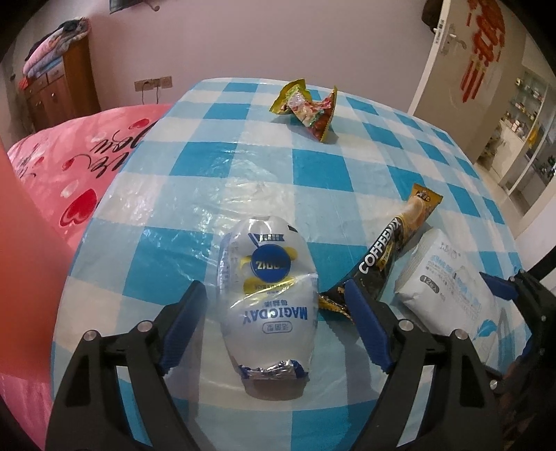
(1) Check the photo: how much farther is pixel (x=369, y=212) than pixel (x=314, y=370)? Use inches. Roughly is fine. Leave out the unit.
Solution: 3
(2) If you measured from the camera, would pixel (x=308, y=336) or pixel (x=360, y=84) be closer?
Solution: pixel (x=308, y=336)
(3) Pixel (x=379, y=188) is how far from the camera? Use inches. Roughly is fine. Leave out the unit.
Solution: 8
